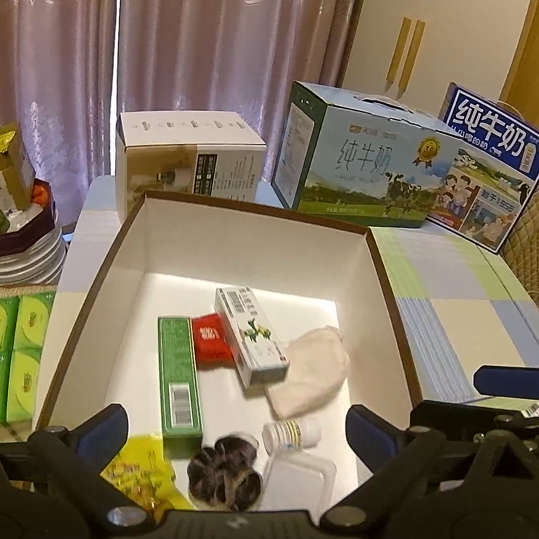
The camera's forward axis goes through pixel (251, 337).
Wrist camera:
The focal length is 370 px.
Q1. Output the position of the red candy packet relative to the camera: x, y, z in inches, axes x right, y up, z backward.
A1. [-0.9, -1.2, -13.5]

